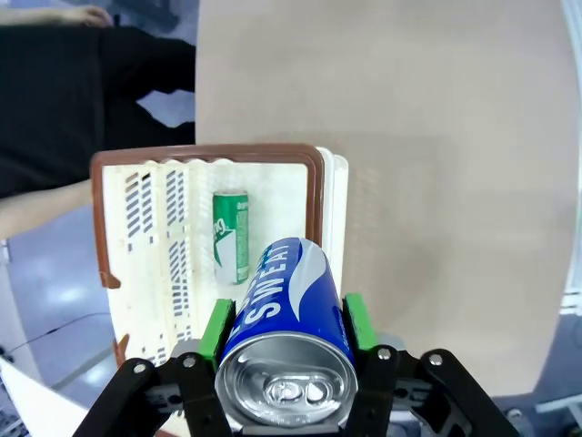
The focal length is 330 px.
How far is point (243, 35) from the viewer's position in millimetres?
444

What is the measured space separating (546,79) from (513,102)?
75 millimetres

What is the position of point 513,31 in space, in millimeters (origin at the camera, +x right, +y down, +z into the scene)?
(321, -277, 336)

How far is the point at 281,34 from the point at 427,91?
225mm

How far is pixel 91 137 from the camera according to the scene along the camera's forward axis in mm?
557

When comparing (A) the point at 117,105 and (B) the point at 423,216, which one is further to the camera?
(A) the point at 117,105

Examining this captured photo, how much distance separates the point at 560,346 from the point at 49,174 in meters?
2.055

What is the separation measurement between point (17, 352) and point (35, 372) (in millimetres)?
349

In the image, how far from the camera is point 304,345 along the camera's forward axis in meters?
0.102

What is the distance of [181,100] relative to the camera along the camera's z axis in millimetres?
1339

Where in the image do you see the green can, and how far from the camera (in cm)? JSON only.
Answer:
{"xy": [232, 235], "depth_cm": 45.6}

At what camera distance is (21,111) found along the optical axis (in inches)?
16.30

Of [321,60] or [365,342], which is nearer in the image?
[365,342]

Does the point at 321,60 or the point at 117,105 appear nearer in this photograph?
the point at 321,60

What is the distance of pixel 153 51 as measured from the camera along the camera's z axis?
2.301ft

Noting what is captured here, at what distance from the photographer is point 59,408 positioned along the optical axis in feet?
2.789

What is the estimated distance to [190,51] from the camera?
2.782 feet

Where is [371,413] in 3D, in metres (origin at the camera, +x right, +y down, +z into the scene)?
(0.021, 0.049, 0.075)
